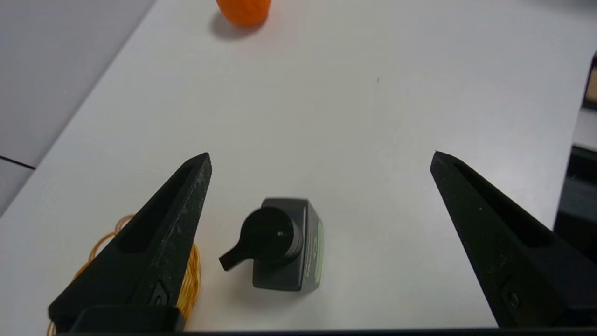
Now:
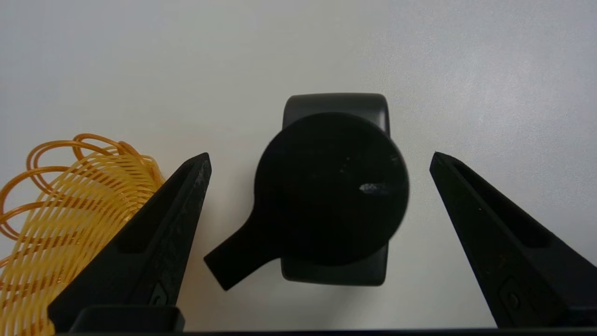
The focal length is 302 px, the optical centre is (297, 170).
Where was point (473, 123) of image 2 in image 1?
[392, 217]
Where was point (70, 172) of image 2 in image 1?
hidden
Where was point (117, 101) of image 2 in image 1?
hidden
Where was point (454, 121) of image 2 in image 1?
[380, 215]
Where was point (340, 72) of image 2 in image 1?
[311, 180]
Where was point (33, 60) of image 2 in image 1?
[118, 161]
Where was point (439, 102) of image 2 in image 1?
[372, 202]
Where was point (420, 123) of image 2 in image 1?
[360, 215]
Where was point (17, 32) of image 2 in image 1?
[113, 144]
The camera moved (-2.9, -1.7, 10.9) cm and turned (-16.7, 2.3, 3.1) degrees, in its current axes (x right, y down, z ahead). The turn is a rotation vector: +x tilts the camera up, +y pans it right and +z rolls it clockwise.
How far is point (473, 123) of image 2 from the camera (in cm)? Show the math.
Match in image 1: (392, 217)
Lens distortion: small
With the camera's turn undone = (392, 217) rotated by (16.7, -2.3, -3.1) degrees = (379, 123)
Disparity in x = 379 - 473 = -94 px
Pixels from centre = 379 - 297 = 82 px
Depth = (focal length * move right - pixels from centre * move ahead) / disparity = (302 * (-2.9) - 82 * 10.9) / (-94) = (-875.8 - 893.8) / (-94) = -1769.6 / (-94) = 18.8 cm
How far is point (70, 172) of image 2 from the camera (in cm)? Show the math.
Match in image 1: hidden, so can't triangulate
Estimated depth ≈ 18.6 cm
